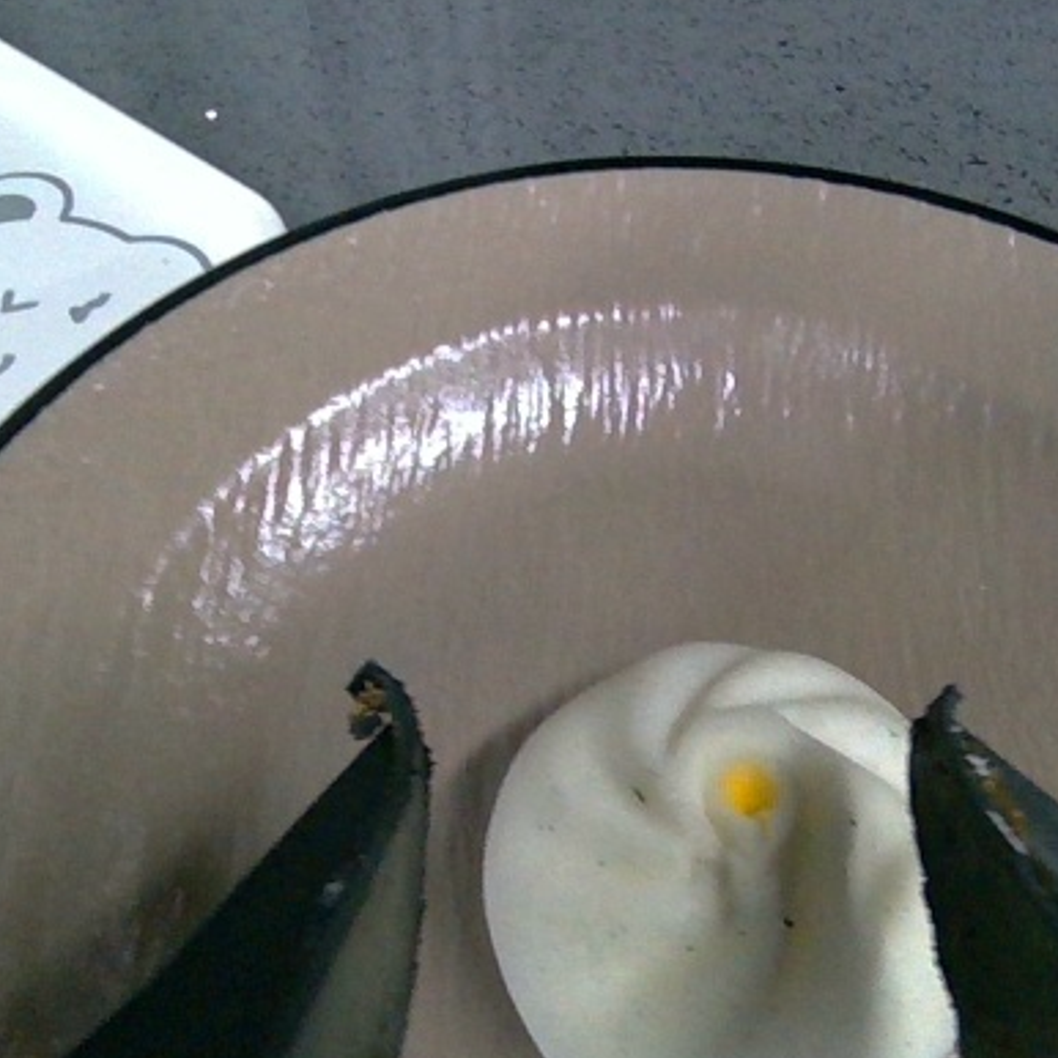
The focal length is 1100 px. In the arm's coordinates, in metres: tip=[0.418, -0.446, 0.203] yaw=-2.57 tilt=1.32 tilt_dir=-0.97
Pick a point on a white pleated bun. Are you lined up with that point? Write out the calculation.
White pleated bun: at (724, 903)
Going straight down, the gripper lands at: (655, 842)
Offset right in the image ≈ 0.006 m
Offset up in the image ≈ -0.007 m
Image right, in the arm's axes = (cos(yaw), sin(yaw)) = (cos(-2.57), sin(-2.57)) = (-0.841, -0.541)
Image up, in the arm's axes = (-sin(yaw), cos(yaw)) = (0.541, -0.841)
Move = offset right · image right + offset up · image up = 0.006 · (-0.841, -0.541) + (-0.007) · (0.541, -0.841) = (-0.009, 0.003) m
Target = tip + move = (0.418, -0.446) + (-0.009, 0.003) = (0.409, -0.443) m
Length of the move = √((-0.009)² + 0.003²) = 0.009 m
Lined up (within 0.02 m)? 0.009 < 0.02, so yes
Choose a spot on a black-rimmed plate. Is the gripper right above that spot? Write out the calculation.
Black-rimmed plate: at (779, 456)
Going straight down, the gripper lands at: (655, 842)
Offset right in the image ≈ 0.026 m
Offset up in the image ≈ 0.082 m
Image right, in the arm's axes = (cos(yaw), sin(yaw)) = (cos(-2.57), sin(-2.57)) = (-0.841, -0.541)
Image up, in the arm's axes = (-sin(yaw), cos(yaw)) = (0.541, -0.841)
Move = offset right · image right + offset up · image up = 0.026 · (-0.841, -0.541) + 0.082 · (0.541, -0.841) = (0.022, -0.083) m
Target = tip + move = (0.418, -0.446) + (0.022, -0.083) = (0.440, -0.529) m
Length of the move = √(0.022² + (-0.083)²) = 0.086 m
Lined up (within 0.02 m)? 0.086 ≥ 0.02, so no
